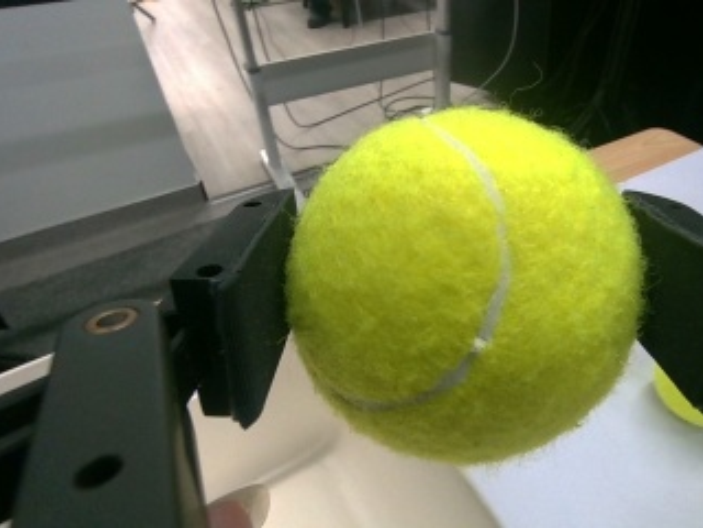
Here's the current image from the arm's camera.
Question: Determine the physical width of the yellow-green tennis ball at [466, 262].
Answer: 2.7 in

